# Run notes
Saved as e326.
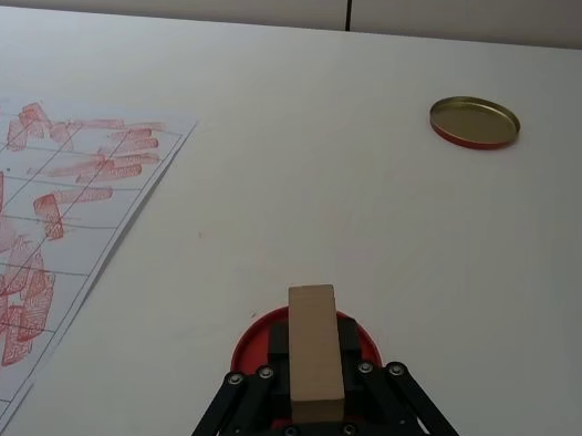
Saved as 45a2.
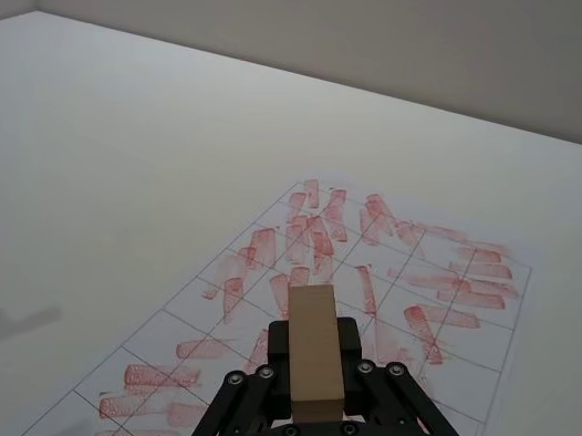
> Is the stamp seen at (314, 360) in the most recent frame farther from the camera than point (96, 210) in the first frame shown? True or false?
False.
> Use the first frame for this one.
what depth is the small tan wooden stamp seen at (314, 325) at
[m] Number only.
0.157
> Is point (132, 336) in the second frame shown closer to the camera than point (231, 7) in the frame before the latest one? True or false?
True.
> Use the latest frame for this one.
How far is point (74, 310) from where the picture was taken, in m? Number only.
0.273
